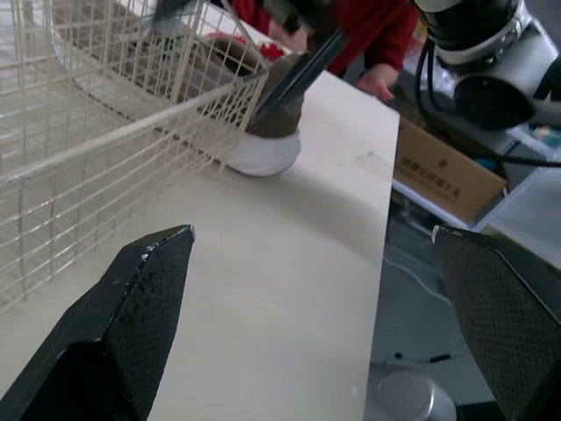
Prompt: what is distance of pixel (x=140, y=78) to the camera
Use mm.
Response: That's 297 millimeters.

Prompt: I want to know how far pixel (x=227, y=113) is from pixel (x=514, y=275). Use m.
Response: Estimated: 0.229 meters.

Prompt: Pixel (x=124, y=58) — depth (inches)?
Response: Its depth is about 11.1 inches.

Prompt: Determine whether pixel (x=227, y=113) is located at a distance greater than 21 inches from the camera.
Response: No

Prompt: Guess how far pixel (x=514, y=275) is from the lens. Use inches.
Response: It's about 2.7 inches away.

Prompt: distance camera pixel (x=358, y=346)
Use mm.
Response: 239 millimeters, roughly.

